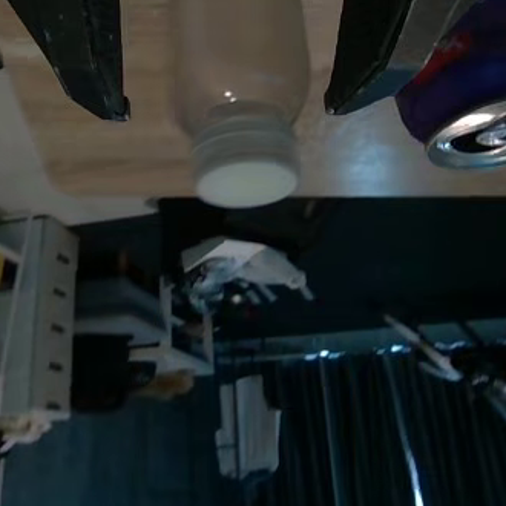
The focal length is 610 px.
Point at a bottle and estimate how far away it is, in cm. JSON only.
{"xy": [233, 32], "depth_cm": 16.8}
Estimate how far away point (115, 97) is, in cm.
11.0
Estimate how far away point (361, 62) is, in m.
0.09
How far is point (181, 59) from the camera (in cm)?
17.0
